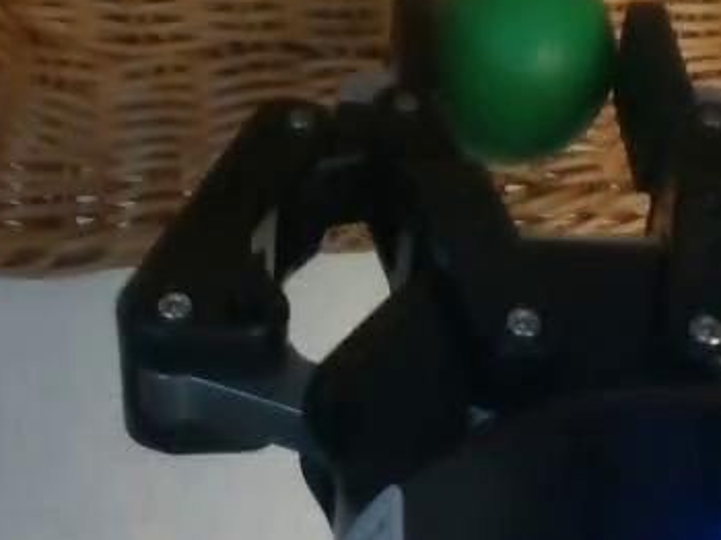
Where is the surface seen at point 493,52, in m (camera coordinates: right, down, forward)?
(0.022, -0.037, 0.209)

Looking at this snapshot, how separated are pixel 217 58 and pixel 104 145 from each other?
1.49 inches

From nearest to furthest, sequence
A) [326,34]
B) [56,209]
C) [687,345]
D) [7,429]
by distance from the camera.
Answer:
[687,345], [56,209], [326,34], [7,429]

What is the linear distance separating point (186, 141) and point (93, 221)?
0.105ft

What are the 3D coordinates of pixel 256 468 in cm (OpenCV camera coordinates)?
(-3.4, 6.6, 41.8)

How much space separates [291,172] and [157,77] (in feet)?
0.487

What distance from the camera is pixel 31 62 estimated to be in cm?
30.9

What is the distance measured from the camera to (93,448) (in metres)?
0.401

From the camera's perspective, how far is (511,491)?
0.116 meters

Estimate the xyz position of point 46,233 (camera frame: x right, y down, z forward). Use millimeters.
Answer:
(-72, -8, 287)

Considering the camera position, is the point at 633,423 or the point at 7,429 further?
the point at 7,429

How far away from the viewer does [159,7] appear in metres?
0.310

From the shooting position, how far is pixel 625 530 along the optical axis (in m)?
0.110

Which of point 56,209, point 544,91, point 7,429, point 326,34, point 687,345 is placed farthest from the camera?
point 7,429

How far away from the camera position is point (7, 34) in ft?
1.000

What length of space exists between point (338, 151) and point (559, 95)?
4.7cm

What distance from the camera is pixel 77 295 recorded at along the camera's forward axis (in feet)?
1.206

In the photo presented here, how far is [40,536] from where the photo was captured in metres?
0.417

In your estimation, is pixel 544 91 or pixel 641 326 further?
pixel 544 91

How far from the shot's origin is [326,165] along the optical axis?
0.183 m

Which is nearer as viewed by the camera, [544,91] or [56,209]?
[544,91]
